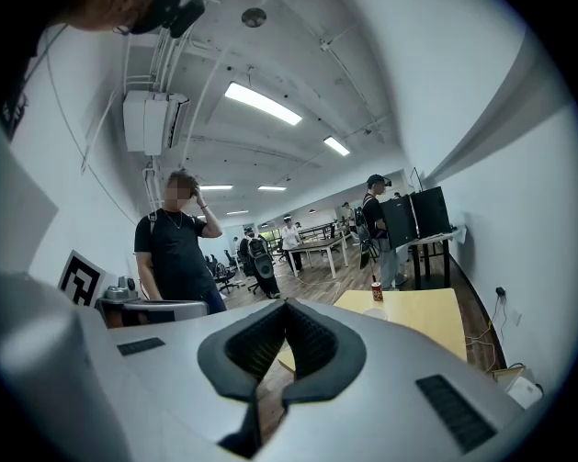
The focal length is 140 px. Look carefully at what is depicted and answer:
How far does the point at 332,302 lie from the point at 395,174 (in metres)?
4.57

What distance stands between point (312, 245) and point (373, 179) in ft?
6.31

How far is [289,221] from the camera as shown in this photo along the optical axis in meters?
3.91

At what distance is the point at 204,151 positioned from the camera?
2.79m

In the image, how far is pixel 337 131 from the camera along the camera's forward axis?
293.3 centimetres

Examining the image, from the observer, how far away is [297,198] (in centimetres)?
626.7

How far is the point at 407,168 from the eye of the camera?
3250mm

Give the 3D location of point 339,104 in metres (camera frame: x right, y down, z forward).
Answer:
(1.007, -2.498, 2.065)

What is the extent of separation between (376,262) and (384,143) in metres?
3.71

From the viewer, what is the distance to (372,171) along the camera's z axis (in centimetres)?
399.2

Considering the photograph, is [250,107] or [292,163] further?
[292,163]

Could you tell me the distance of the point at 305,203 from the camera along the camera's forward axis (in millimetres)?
6075

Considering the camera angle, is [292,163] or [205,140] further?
[292,163]

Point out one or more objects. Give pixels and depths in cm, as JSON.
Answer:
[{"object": "cup", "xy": [377, 292], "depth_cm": 60.8}]

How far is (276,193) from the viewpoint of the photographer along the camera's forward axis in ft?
21.80

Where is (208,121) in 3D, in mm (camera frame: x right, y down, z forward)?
(-1491, -2024, 1932)

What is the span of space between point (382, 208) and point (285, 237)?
2881mm

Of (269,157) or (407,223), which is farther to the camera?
(269,157)
